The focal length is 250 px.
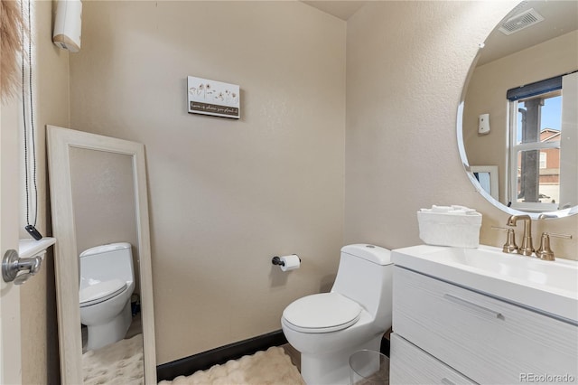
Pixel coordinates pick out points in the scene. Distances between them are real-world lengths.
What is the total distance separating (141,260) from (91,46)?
3.74 ft

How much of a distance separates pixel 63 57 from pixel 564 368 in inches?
84.5

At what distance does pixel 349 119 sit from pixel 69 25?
172cm

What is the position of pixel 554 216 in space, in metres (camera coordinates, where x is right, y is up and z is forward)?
(1.06, -0.10, 1.01)

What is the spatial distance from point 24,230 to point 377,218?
1789 mm

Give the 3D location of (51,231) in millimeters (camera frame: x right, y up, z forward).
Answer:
(-1035, -171, 1096)

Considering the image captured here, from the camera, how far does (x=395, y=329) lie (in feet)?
3.53

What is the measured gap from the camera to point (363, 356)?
1481mm

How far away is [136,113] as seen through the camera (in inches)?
54.9

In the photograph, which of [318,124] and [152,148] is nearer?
[152,148]

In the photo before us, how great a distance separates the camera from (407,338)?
1.02 metres

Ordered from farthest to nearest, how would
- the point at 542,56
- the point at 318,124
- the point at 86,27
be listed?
the point at 318,124, the point at 86,27, the point at 542,56

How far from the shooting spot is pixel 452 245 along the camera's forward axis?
3.83 feet

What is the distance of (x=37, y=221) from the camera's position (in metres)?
0.97

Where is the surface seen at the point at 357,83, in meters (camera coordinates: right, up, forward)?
(0.53, 0.84, 1.94)

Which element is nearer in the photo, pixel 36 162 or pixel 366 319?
pixel 36 162

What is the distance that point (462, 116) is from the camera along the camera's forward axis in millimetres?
1291

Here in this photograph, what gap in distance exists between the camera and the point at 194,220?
155 cm

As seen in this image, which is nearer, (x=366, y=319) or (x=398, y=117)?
(x=366, y=319)

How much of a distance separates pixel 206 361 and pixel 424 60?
2257 mm

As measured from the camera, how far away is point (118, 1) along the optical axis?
53.0 inches

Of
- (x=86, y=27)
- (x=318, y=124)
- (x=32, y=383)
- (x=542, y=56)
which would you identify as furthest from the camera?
(x=318, y=124)

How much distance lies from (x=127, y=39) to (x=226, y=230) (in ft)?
3.97
